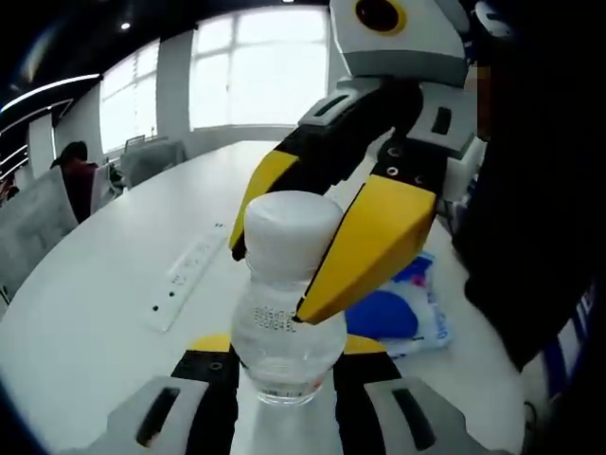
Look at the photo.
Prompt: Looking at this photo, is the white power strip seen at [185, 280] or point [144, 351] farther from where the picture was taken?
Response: the white power strip seen at [185, 280]

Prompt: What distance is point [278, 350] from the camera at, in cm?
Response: around 7 cm

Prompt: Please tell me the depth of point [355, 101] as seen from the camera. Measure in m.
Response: around 0.08 m

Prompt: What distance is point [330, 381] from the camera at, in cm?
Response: around 17 cm

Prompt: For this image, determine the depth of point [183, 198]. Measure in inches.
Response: around 22 in

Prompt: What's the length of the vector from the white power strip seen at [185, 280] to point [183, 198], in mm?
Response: around 375 mm

